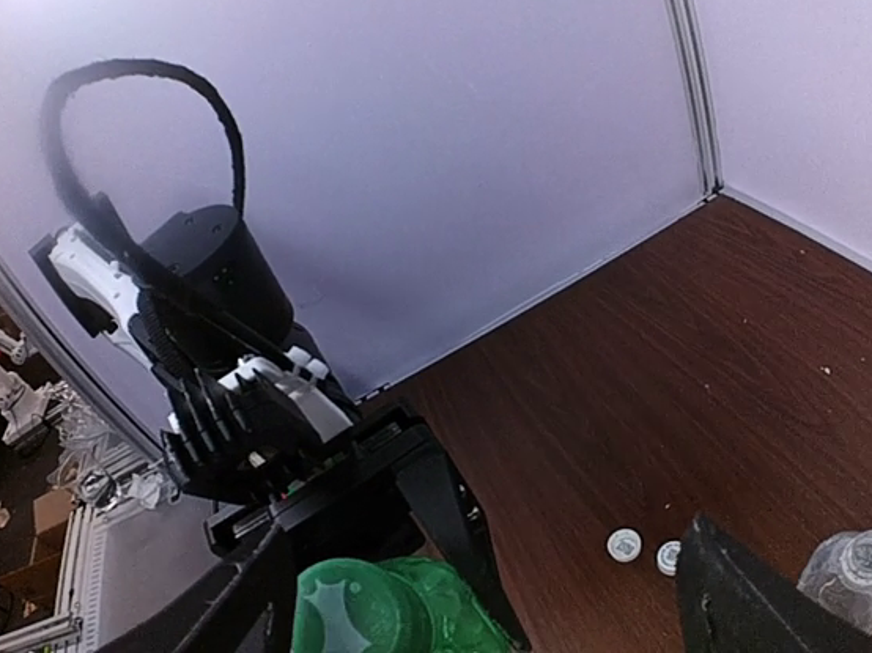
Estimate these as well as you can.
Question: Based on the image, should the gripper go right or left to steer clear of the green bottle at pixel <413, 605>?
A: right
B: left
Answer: A

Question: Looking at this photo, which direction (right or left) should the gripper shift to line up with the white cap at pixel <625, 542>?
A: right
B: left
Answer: A

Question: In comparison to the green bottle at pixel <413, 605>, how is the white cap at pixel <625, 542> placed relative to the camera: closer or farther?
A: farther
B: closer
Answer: A

